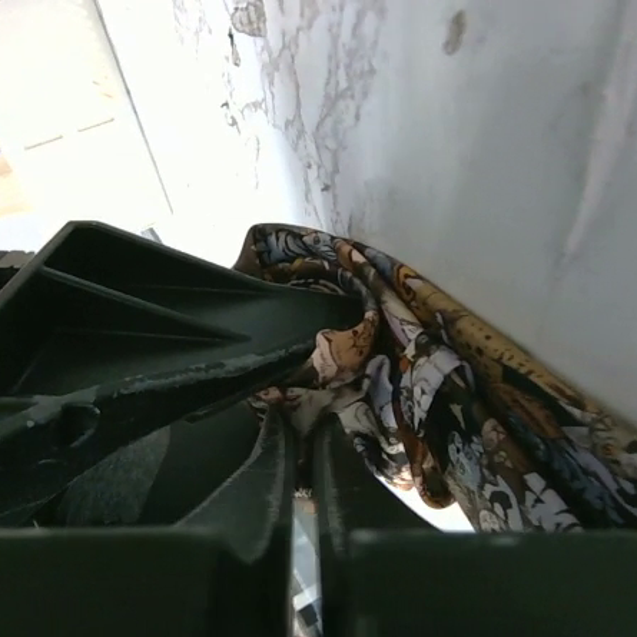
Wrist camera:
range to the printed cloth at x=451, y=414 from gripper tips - 5 centimetres
